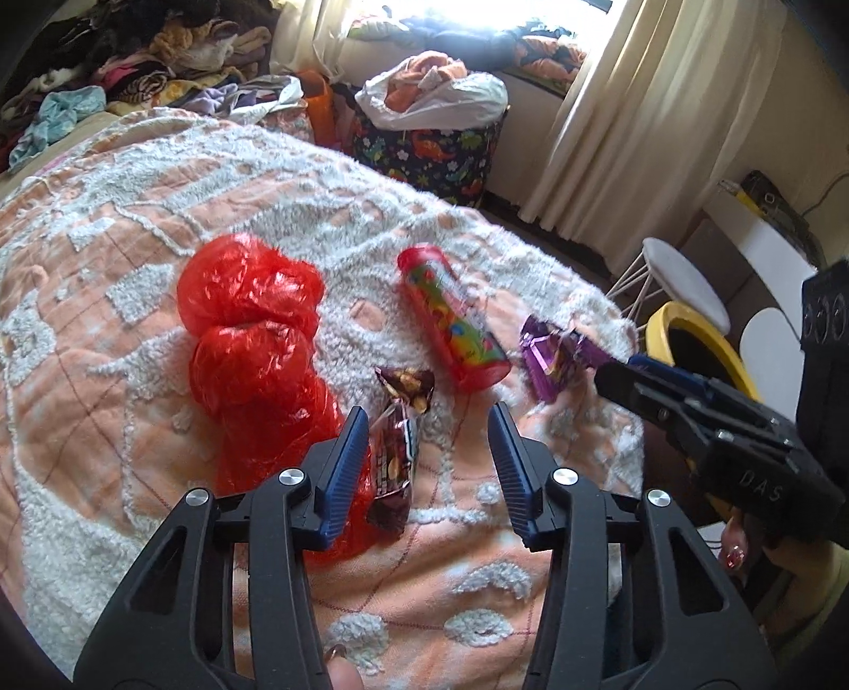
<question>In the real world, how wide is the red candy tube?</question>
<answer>around 29 mm</answer>
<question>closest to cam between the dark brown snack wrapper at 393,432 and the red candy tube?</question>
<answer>the dark brown snack wrapper</answer>
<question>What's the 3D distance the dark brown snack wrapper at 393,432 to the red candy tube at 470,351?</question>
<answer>around 55 mm</answer>
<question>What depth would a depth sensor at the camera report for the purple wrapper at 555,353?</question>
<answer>around 178 mm</answer>
